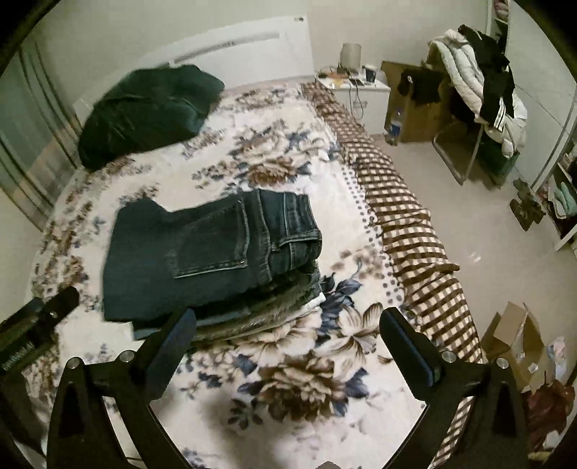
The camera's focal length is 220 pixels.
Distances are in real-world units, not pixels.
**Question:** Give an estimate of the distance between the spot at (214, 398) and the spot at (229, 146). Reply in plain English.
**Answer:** Close to 29.0 inches.

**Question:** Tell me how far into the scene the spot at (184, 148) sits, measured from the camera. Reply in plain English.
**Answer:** The spot at (184, 148) sits about 29.4 inches away.

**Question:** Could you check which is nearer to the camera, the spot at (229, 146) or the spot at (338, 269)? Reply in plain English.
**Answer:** Should be the spot at (338, 269).

